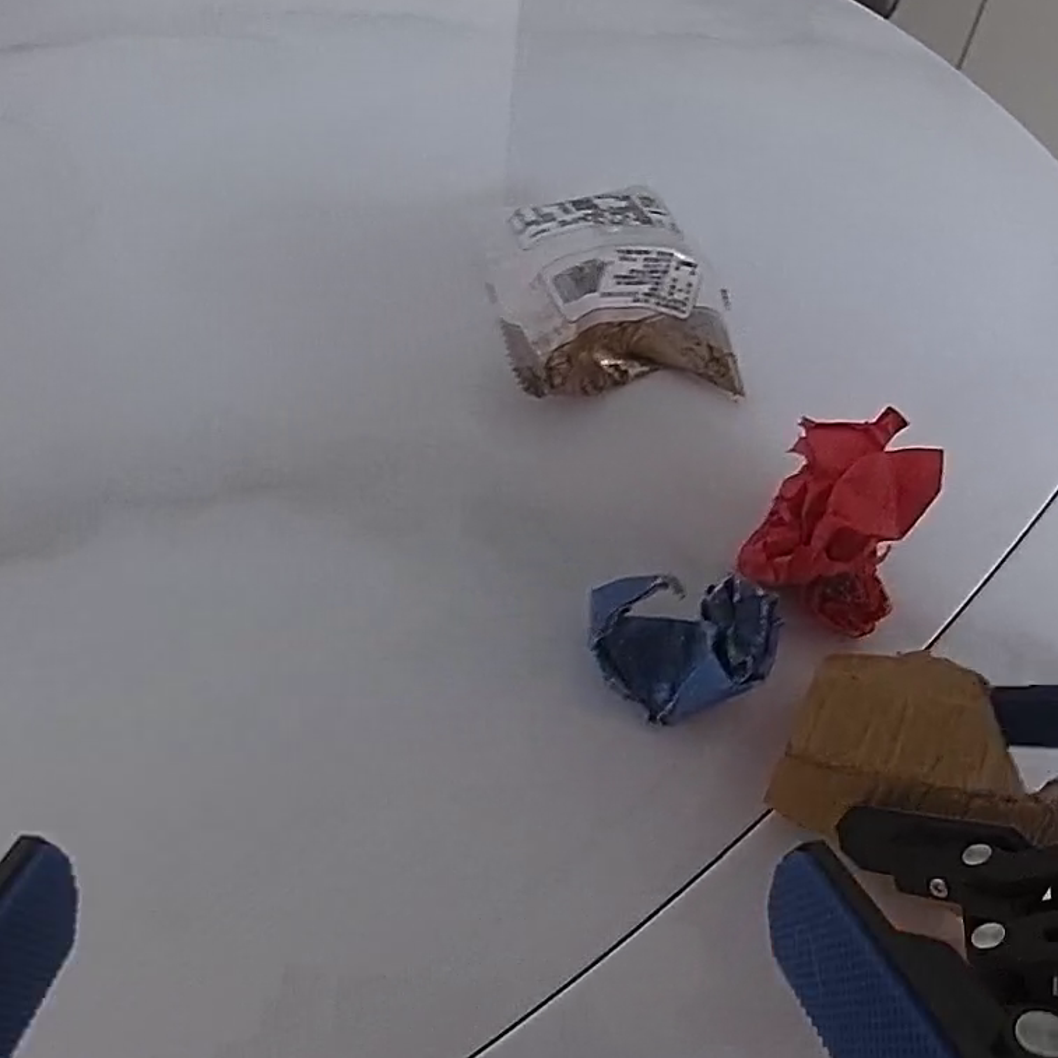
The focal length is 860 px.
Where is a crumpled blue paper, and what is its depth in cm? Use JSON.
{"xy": [682, 643], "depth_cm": 22.0}
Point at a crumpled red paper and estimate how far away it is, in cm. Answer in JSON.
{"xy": [843, 517], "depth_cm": 22.1}
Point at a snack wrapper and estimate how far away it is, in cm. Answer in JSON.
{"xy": [619, 294], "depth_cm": 27.2}
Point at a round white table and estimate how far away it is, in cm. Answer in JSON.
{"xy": [18, 552], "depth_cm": 26.4}
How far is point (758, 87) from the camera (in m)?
0.407
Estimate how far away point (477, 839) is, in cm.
22.7
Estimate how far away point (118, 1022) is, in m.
0.203
